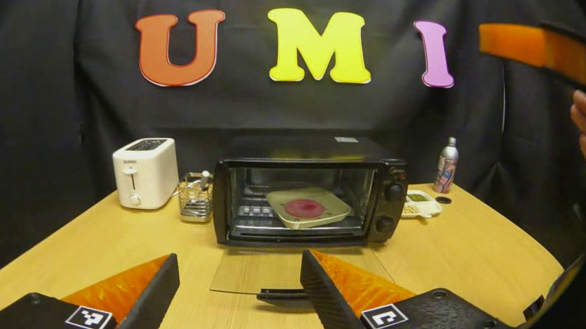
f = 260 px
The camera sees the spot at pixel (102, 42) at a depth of 60.9 cm.
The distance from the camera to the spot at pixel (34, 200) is 50.1 cm.
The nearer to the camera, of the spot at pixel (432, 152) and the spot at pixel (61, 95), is the spot at pixel (61, 95).
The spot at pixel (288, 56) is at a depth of 75.2 cm.
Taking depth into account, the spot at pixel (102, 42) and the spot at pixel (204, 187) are 69.2 cm apart.
